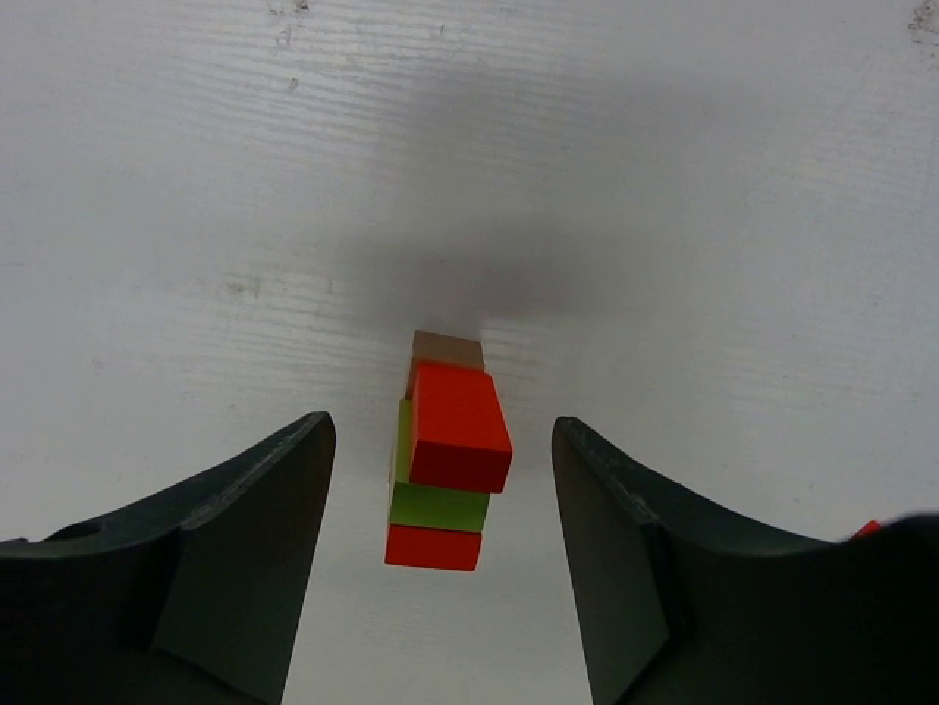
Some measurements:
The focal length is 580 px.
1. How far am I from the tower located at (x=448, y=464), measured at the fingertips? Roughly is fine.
11 millimeters
